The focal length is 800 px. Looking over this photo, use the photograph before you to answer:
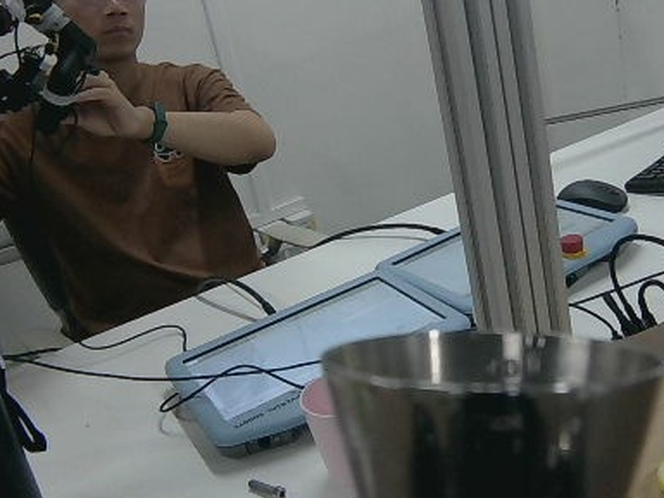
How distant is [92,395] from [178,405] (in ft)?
0.377

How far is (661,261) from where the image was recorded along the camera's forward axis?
0.968 meters

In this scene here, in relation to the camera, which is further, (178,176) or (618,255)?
(178,176)

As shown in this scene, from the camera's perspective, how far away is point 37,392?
37.41 inches

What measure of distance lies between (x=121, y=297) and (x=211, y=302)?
15.76 inches

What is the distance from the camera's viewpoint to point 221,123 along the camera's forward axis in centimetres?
139.9

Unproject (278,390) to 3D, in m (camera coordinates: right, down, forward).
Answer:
(-0.052, 0.139, 0.807)

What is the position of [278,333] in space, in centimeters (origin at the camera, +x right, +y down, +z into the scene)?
(-5.9, 9.5, 91.7)

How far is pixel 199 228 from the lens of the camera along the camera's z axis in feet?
4.830

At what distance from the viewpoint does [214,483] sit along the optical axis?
0.715 meters

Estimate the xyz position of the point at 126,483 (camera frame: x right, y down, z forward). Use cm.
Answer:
(-18.3, 21.0, 75.3)

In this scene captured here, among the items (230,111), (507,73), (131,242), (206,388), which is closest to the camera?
(507,73)

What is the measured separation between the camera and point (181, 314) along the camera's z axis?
1070 mm

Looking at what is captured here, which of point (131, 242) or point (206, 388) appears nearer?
point (206, 388)

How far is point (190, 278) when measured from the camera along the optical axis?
143.1cm

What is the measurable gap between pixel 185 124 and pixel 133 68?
0.724 ft

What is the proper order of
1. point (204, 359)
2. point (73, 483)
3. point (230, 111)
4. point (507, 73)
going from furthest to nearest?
point (230, 111) > point (204, 359) > point (73, 483) > point (507, 73)

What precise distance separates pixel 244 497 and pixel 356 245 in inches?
21.57

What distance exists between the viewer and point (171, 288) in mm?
1430

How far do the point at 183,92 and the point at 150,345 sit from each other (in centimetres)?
65.8

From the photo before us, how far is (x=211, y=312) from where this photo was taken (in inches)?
41.60

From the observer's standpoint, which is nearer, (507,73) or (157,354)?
(507,73)

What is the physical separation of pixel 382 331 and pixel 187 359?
0.222 m
